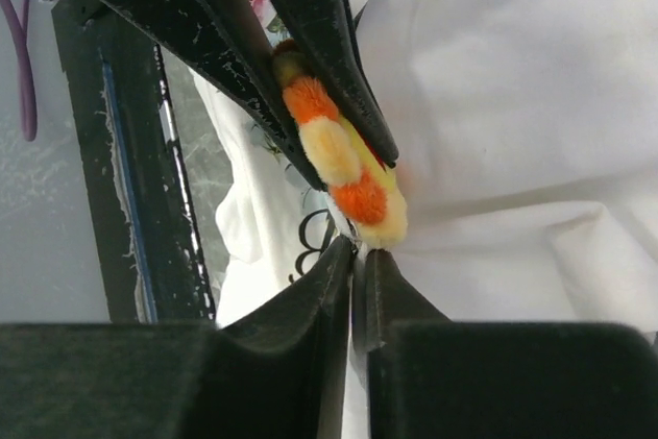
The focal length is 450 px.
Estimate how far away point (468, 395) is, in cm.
3.0
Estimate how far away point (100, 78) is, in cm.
37.0
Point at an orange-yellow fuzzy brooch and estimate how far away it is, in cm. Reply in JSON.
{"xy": [358, 178], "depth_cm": 10.7}
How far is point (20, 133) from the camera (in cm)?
44.5
